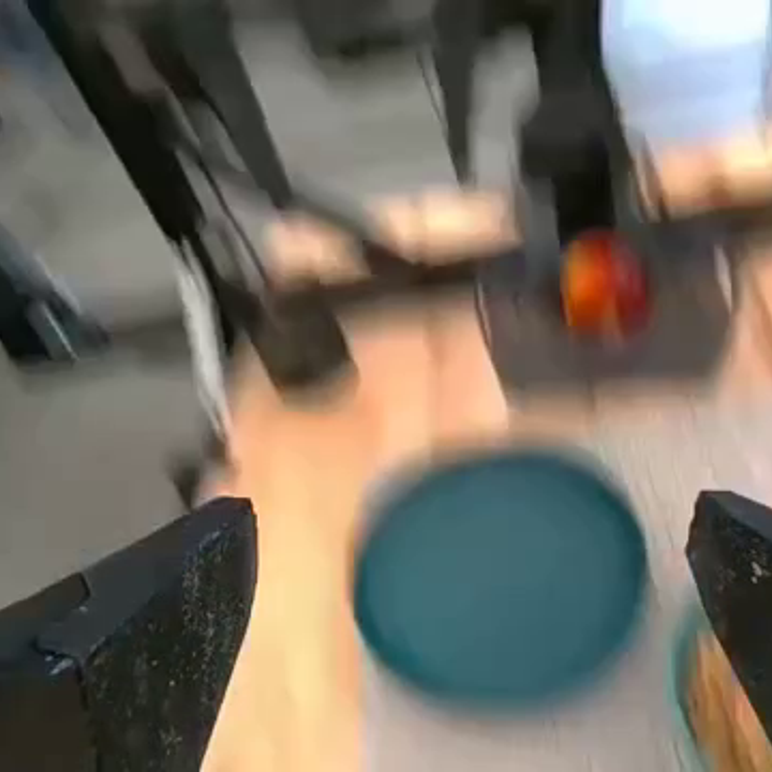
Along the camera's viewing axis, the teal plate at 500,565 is 49 centimetres out.
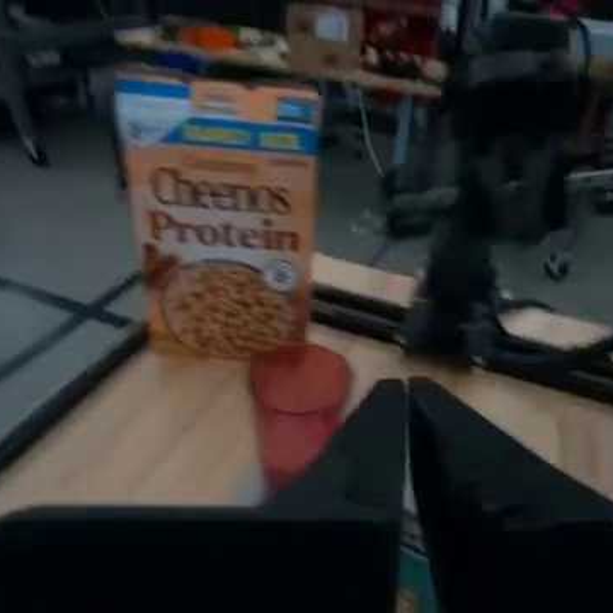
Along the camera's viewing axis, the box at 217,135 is 55 centimetres out.
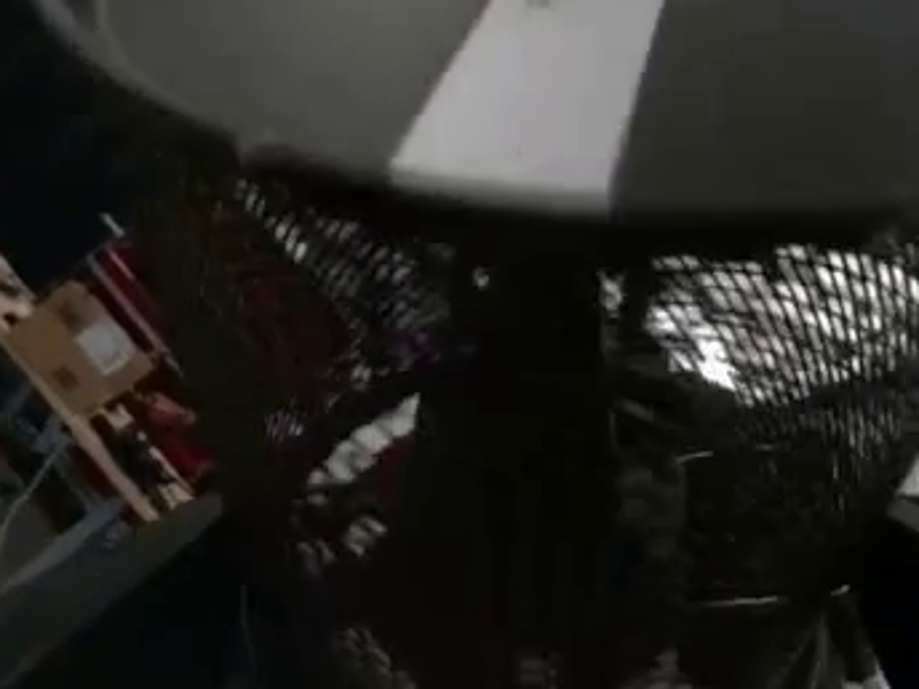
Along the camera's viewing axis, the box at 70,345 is 262 centimetres out.
